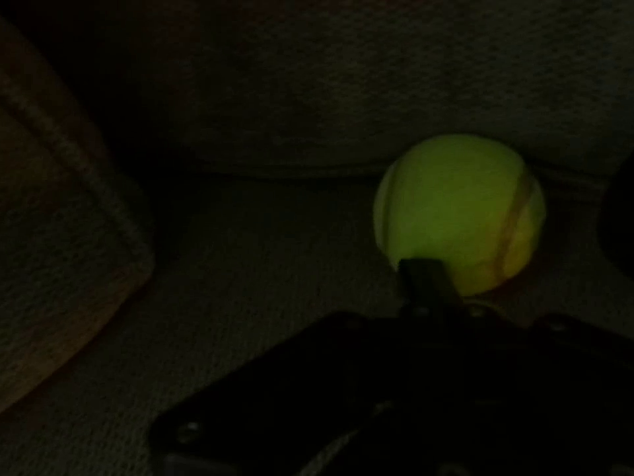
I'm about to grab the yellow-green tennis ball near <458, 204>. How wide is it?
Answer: 5.8 cm
